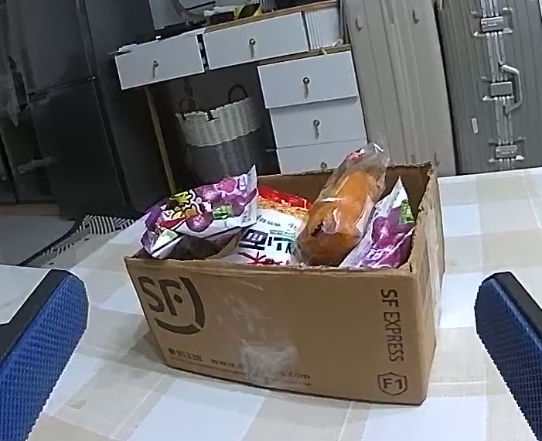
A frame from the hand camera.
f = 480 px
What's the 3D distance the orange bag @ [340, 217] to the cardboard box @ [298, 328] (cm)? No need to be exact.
Looks like 7cm.

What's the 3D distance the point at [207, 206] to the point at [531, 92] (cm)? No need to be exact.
Looks like 148cm.

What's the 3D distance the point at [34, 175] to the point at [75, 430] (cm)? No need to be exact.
Looks like 254cm.

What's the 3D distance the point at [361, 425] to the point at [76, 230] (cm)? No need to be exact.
Looks like 222cm.

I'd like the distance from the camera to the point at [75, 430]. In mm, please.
Around 302mm.

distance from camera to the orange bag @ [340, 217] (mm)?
Close to 276mm.

